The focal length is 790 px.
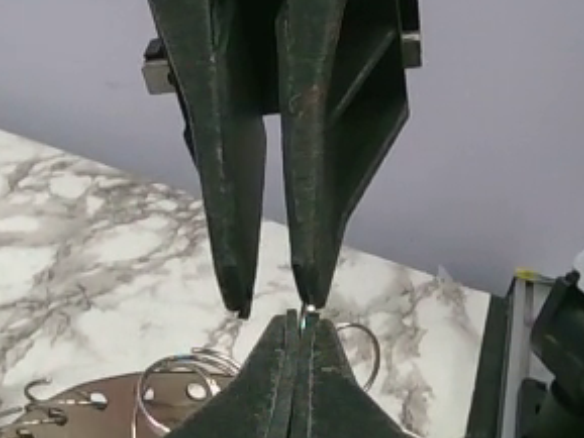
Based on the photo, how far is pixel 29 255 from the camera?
0.677m

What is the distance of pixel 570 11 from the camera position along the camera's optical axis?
0.725 meters

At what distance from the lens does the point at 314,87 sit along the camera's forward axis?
0.162 meters

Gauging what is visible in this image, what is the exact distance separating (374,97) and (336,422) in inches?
5.02

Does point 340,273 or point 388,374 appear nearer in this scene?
point 388,374

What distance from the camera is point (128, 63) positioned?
874 mm

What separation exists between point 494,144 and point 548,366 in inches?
13.06

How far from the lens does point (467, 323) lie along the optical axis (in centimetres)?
73.0

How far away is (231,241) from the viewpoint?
0.533ft

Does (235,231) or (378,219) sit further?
(378,219)

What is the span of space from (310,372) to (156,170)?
2.674ft

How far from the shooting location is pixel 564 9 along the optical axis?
725 millimetres

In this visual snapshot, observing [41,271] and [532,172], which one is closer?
[41,271]

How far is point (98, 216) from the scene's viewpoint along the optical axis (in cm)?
76.3

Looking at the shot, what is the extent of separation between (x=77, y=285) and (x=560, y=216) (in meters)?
0.476

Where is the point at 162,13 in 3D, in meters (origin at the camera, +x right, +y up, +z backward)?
(-0.027, 0.043, -0.170)

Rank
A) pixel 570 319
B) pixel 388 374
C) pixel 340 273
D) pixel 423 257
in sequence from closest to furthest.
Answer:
pixel 570 319
pixel 388 374
pixel 340 273
pixel 423 257

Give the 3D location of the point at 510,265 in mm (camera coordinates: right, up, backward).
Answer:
(233, -50, -833)

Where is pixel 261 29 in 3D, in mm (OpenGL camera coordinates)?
(-7, 45, -191)

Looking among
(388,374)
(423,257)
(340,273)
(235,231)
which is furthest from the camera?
(423,257)

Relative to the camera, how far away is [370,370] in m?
0.624

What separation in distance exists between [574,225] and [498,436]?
0.295 metres

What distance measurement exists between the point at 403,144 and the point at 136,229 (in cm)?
28.3
